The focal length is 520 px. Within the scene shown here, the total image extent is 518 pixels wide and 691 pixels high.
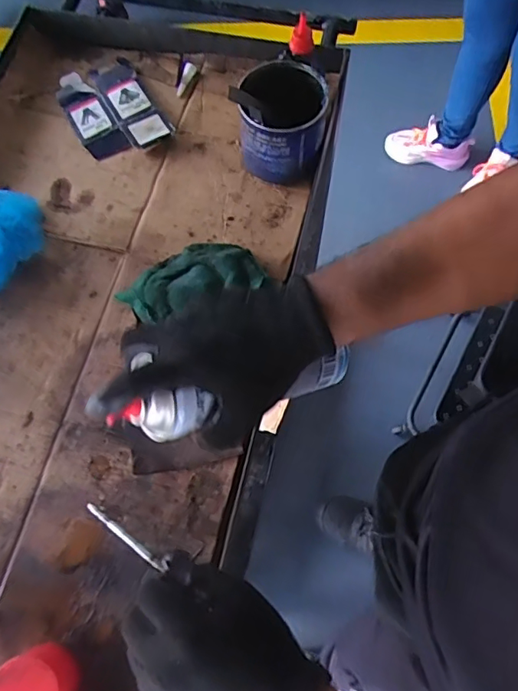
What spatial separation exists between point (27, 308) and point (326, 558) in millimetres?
989

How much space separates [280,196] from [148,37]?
31.1 cm

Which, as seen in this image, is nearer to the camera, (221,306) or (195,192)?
(221,306)

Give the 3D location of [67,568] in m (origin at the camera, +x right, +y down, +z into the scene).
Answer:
(-0.190, 0.221, 0.514)

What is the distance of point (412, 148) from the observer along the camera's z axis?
1.576m

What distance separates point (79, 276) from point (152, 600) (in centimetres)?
39.9

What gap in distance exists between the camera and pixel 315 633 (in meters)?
1.220

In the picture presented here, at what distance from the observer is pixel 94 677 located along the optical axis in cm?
48.3

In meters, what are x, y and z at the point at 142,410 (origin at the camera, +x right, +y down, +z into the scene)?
(-0.082, 0.046, 0.364)

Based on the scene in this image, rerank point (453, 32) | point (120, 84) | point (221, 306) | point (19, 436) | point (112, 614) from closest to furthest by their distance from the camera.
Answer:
point (221, 306), point (112, 614), point (19, 436), point (120, 84), point (453, 32)

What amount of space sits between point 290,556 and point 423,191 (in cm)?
120.0

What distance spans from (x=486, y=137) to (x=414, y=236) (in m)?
1.450

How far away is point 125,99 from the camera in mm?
694

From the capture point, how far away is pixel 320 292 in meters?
0.363

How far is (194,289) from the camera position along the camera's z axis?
0.575m

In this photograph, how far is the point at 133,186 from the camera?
2.148 ft

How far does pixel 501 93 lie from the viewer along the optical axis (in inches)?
56.67

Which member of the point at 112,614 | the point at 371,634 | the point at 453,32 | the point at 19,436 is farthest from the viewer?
the point at 453,32

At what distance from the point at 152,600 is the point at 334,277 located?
247 millimetres

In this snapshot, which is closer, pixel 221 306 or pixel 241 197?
pixel 221 306

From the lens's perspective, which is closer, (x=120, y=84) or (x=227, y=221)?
(x=227, y=221)

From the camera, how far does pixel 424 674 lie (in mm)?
514

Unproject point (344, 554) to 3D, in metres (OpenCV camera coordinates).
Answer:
(0.211, 0.516, 1.281)
